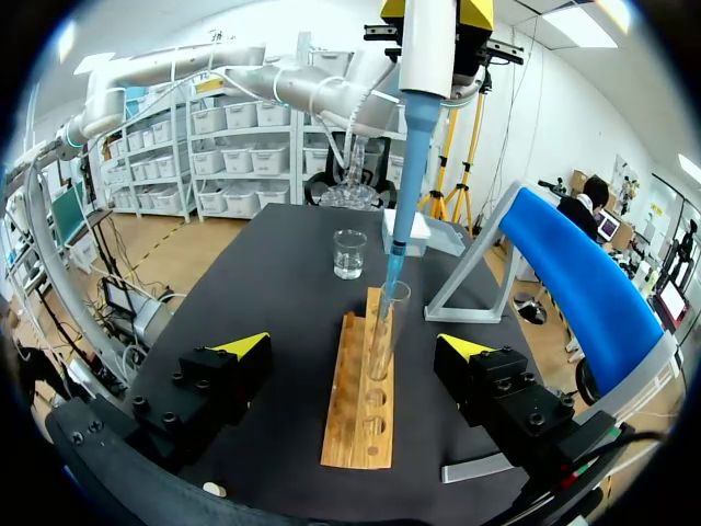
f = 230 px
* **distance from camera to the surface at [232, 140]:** 201 cm
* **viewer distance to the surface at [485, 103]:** 168 cm
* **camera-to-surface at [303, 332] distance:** 35 cm
